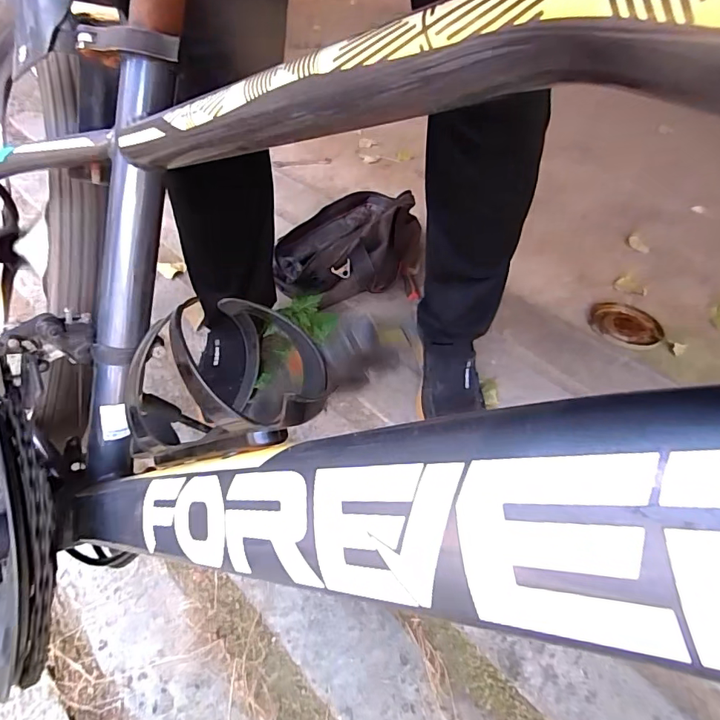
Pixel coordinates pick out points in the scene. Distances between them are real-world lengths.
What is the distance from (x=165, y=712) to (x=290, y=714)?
0.410ft

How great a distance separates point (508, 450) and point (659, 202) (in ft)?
4.846

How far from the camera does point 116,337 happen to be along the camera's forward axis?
0.958 feet

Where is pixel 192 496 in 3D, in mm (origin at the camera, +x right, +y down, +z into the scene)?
(-75, 60, 210)

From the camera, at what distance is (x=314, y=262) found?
33.49 inches

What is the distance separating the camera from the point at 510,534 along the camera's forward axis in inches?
4.44

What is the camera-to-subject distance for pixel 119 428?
12.12 inches

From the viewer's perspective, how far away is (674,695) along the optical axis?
1.719 feet

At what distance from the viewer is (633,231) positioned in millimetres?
1155

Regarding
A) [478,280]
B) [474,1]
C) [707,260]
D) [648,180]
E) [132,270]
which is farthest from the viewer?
[648,180]

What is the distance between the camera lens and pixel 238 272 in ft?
2.064

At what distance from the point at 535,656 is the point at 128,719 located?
0.422m

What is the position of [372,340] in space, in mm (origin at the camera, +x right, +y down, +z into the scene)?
(7, -15, 309)

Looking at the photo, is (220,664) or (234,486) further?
(220,664)

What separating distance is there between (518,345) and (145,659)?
70.5 centimetres

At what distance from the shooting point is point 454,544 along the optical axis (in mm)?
123

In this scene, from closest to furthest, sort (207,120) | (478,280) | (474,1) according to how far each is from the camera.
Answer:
(474,1), (207,120), (478,280)

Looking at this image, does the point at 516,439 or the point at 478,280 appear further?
the point at 478,280

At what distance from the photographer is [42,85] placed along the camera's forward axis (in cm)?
33.8

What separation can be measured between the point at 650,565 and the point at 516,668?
0.531 metres

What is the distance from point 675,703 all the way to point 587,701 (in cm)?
8.5

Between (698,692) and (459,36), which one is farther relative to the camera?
(698,692)

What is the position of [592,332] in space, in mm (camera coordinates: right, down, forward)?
(424, -57, 896)
